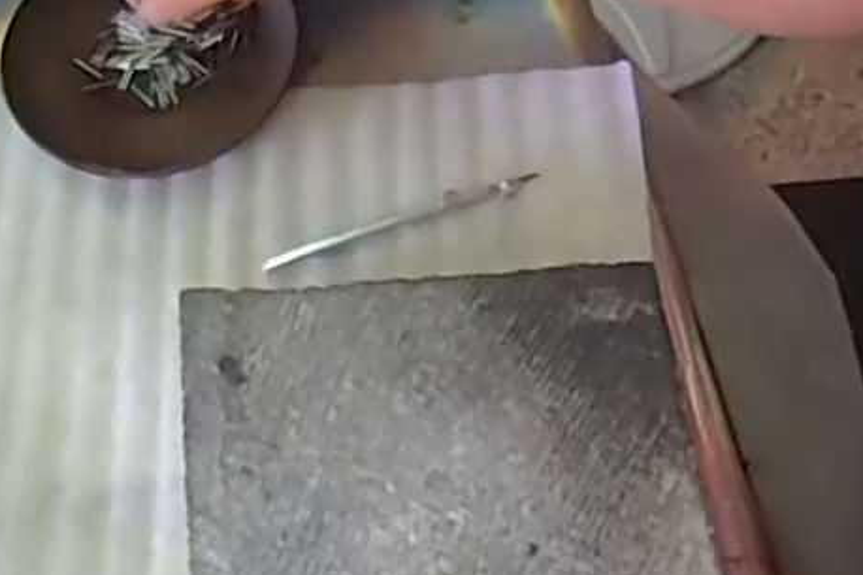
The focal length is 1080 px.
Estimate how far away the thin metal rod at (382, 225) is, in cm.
40.8
